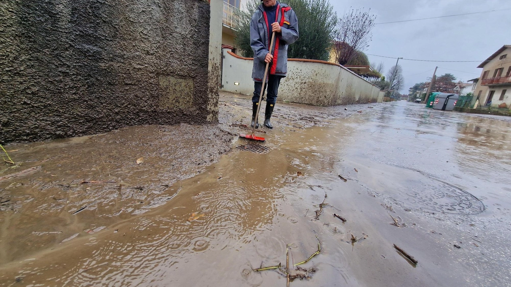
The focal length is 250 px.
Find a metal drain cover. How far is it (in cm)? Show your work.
Pixel: (254, 148)
Endpoints: (236, 146), (270, 150)
Span in the image = sqrt((270 - 236)^2 + (150 - 146)^2) = 34 px
Real span: about 37.5 cm
Distance = focal length * real span / span in the image = 250 * 37.5 / 34 = 275.7 cm
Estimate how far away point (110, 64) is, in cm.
235.0
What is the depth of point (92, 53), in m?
2.248
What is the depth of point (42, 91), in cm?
206.6
